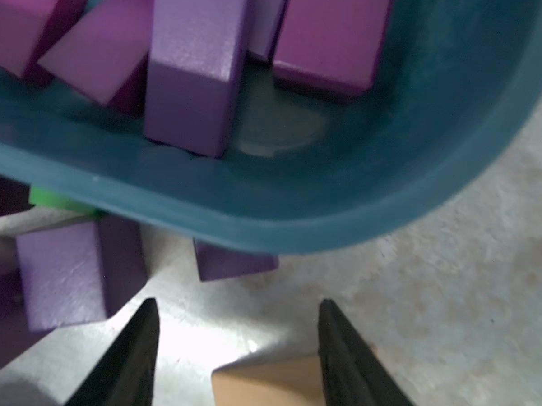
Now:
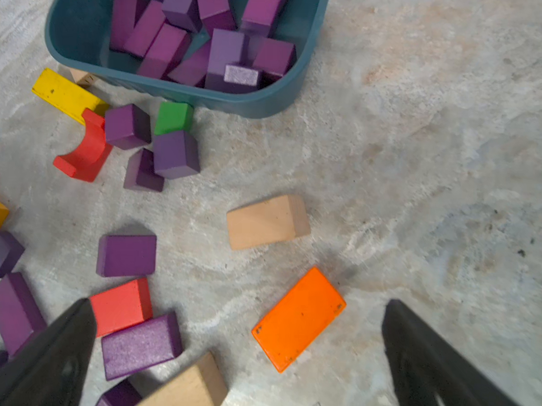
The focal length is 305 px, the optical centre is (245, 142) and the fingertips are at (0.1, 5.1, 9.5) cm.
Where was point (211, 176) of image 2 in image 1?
[174, 289]
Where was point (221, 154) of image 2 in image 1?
[192, 243]
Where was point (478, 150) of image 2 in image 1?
out of view
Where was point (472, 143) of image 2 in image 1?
out of view
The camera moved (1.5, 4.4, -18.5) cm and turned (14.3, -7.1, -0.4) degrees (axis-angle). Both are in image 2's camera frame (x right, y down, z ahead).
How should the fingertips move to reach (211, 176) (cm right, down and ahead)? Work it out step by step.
Same point in image 1: (174, 289)
Lens distortion: small
With the camera's turn undone = (174, 289) rotated by (-14.3, 7.1, 0.4) degrees = (203, 392)
Shift in y = 392 - 176 = 216 px
Pixels from centre = 392 - 142 = 250 px
Depth = (focal length * move down - pixels from centre * move ahead) / shift = (305 * 4.4 - 250 * (-18.5)) / 216 = (1342 - (-4625)) / 216 = 5967 / 216 = 27.6 cm
Right of the camera ≈ -3.1 cm
Down from the camera ≈ 2.8 cm
Offset = (right, down, depth) - fingertips = (-3.1, 2.8, 27.6) - (0.1, 5.1, 9.5) = (-3.2, -2.3, 18.1) cm
Between the fingers? no
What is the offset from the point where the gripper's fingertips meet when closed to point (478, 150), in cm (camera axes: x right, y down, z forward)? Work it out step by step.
Same point in image 1: out of view, so can't triangulate
Depth ≈ 23.3 cm
Right of the camera = (x - centre x) * depth / focal length = (478 - 245) * 23.3 / 305 = 17.8 cm
Down from the camera = (y - centre y) * depth / focal length = (150 - 142) * 23.3 / 305 = 0.6 cm
Offset = (right, down, depth) - fingertips = (17.8, 0.6, 23.3) - (0.1, 5.1, 9.5) = (17.7, -4.5, 13.8) cm
Between the fingers? no
